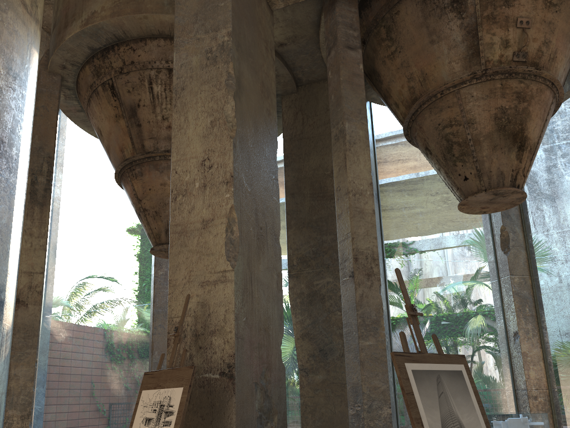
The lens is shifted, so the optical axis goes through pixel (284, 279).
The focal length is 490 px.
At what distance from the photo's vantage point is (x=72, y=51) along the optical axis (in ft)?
23.5

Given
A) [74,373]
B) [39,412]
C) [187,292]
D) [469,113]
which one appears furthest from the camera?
[74,373]

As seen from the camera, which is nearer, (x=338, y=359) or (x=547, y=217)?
(x=338, y=359)

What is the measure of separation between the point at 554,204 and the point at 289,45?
142 feet

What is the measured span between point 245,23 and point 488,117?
3.02 meters

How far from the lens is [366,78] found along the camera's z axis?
7381 millimetres

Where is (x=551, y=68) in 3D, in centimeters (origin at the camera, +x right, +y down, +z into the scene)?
(316, -251, 580)

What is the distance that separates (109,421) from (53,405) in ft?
13.8

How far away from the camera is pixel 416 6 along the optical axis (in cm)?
586

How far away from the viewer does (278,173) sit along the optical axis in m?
42.9

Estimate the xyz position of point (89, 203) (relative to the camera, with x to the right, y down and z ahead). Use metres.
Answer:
(-9.43, -3.68, 23.57)

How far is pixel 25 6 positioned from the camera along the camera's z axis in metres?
10.8

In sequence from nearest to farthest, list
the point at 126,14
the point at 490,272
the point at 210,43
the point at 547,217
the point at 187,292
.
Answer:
1. the point at 187,292
2. the point at 210,43
3. the point at 126,14
4. the point at 490,272
5. the point at 547,217

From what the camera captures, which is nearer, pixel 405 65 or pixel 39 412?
pixel 405 65

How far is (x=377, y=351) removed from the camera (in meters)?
4.94

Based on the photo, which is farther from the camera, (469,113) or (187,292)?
(469,113)

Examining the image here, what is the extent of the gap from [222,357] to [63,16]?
6161mm

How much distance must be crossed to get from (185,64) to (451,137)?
3.35 meters

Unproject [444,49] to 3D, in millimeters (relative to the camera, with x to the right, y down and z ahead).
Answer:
(1894, -2733, 5811)

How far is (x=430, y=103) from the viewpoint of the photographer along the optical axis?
6.13m

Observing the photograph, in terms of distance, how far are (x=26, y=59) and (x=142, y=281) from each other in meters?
33.3

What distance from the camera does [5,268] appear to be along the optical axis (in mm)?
9703

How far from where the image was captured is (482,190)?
602 centimetres
